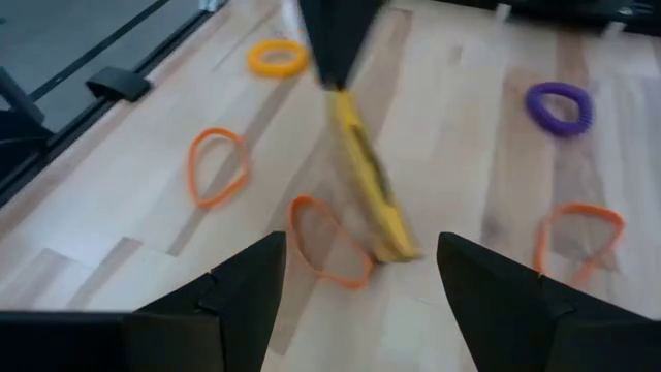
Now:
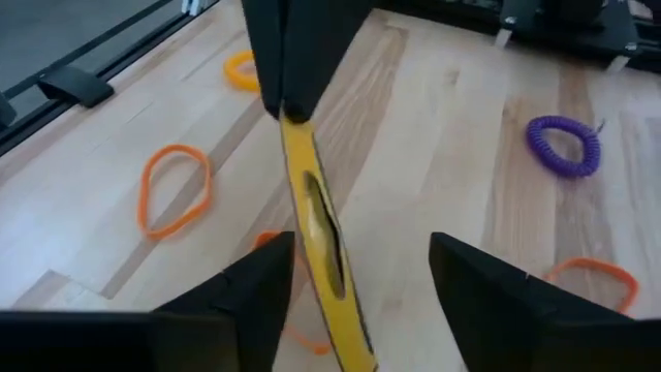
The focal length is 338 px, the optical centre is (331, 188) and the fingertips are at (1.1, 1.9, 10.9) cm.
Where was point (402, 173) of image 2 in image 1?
[413, 142]
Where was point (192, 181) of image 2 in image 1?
[230, 159]
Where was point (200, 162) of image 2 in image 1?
[235, 143]
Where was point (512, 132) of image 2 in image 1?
[513, 100]
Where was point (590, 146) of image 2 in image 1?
[584, 107]
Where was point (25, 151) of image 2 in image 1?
[85, 143]
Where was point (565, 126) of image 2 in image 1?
[561, 91]
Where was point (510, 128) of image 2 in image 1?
[511, 96]
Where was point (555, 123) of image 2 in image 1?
[552, 88]
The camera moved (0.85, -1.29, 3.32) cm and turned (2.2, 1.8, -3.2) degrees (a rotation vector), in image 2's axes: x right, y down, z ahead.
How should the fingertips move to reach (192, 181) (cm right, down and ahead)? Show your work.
Same point in image 1: (230, 159)
Lens distortion: small
With the camera's turn undone = (230, 159) rotated by (-2.2, -1.8, 3.2) degrees = (220, 166)
Parallax in x = 220 - 192 = 28 px
Pixels from centre = 220 - 331 = -111 px
Depth = (focal length × move right - pixels from centre × move ahead) / parallax = (338 × 0.85 - (-111) × 3.32) / 28 = (287.3 - (-368.52)) / 28 = 655.82 / 28 = 23.4 cm
Right of the camera = (x - centre x) × depth / focal length = (192 - 331) × 23.4 / 338 = -9.6 cm
Down from the camera = (y - centre y) × depth / focal length = (181 - 188) × 23.4 / 338 = -0.5 cm
From the fingertips = (right, down, depth) - fingertips = (-9.6, -0.5, 23.4) - (1.1, 1.9, 10.9) = (-10.7, -2.4, 12.5) cm
Between the fingers? no
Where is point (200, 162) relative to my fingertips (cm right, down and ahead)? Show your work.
Same point in image 1: (235, 143)
Lens distortion: small
With the camera's turn undone = (235, 143) rotated by (-2.2, -1.8, 3.2) degrees = (226, 150)
Parallax in x = 226 - 200 = 26 px
Pixels from centre = 226 - 331 = -105 px
Depth = (focal length × move right - pixels from centre × move ahead) / parallax = (338 × 0.85 - (-105) × 3.32) / 26 = (287.3 - (-348.6)) / 26 = 635.9 / 26 = 24.5 cm
Right of the camera = (x - centre x) × depth / focal length = (200 - 331) × 24.5 / 338 = -9.5 cm
Down from the camera = (y - centre y) × depth / focal length = (162 - 188) × 24.5 / 338 = -1.9 cm
From the fingertips = (right, down, depth) - fingertips = (-9.5, -1.9, 24.5) - (1.1, 1.9, 10.9) = (-10.6, -3.8, 13.6) cm
Between the fingers? no
